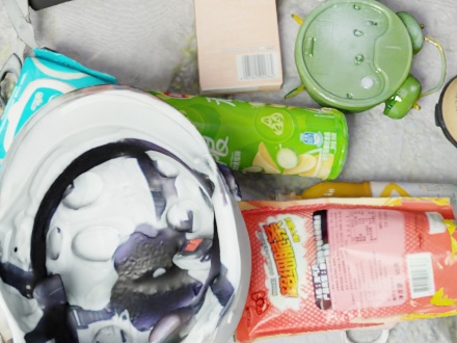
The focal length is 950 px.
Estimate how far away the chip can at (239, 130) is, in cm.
91.0
